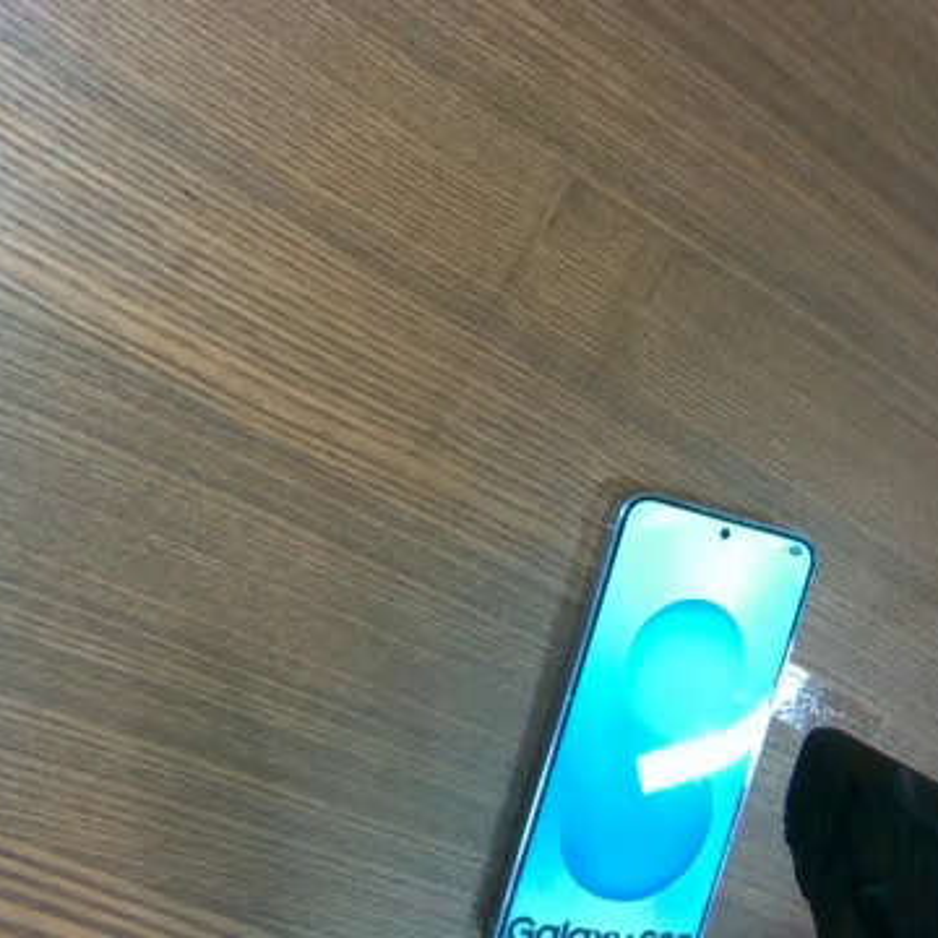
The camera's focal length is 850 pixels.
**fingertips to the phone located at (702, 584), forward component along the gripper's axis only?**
138 millimetres

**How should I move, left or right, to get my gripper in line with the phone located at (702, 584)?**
Right

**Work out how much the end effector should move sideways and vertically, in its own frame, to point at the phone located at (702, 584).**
Right by 91 millimetres, then down by 67 millimetres

